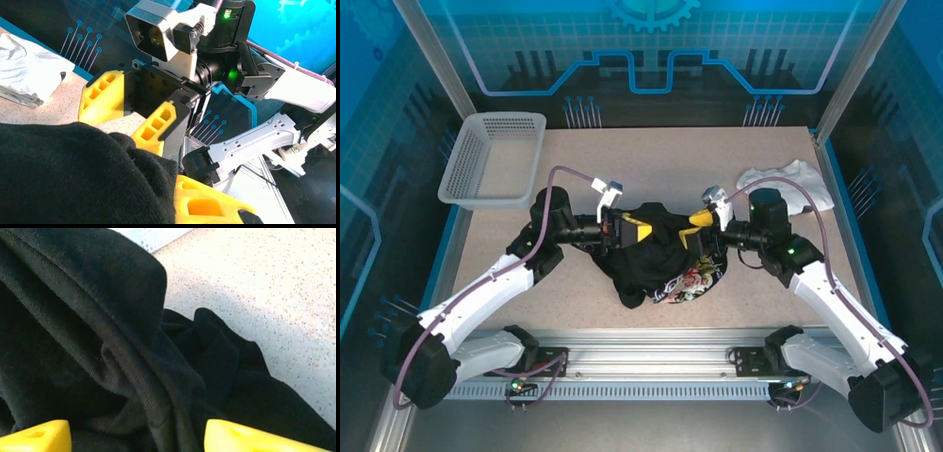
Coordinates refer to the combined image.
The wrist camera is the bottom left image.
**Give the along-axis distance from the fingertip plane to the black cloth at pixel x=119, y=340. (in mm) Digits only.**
11

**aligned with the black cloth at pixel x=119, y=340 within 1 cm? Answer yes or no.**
No.

